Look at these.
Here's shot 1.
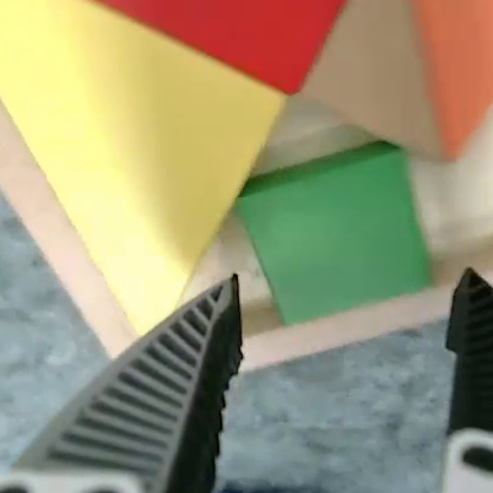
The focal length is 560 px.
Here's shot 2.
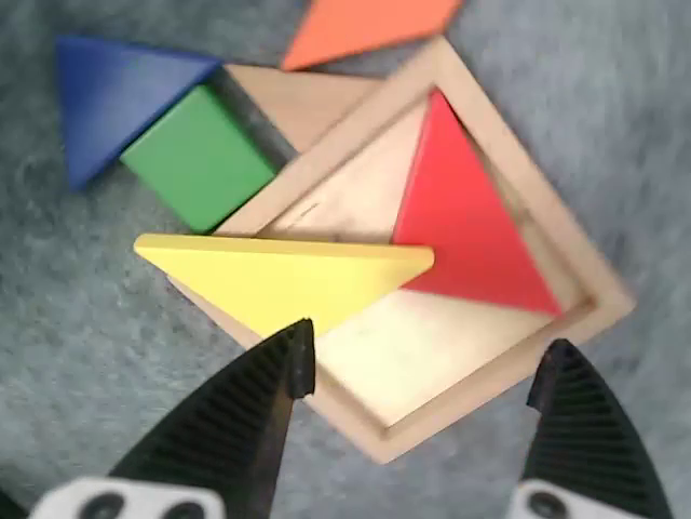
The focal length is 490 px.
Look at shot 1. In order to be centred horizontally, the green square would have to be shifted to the left.
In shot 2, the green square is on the left.
